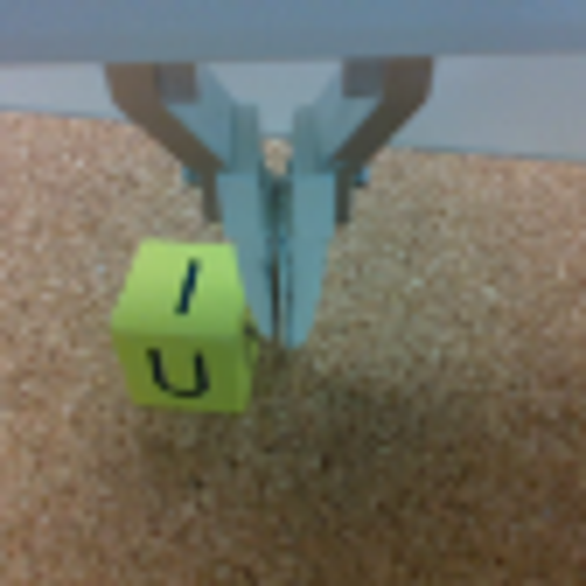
**Question:** How far back from the lens is the yellow block at x=184, y=324 in centimetres? Format: JSON
**Answer:** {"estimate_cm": 18.6}

**Question:** How far back from the lens is the cork tabletop at x=422, y=456 in centimetres? Format: JSON
**Answer:** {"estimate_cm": 20.4}

**Question:** How far back from the lens is pixel x=45, y=526 in centimetres? Format: JSON
**Answer:** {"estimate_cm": 19.0}

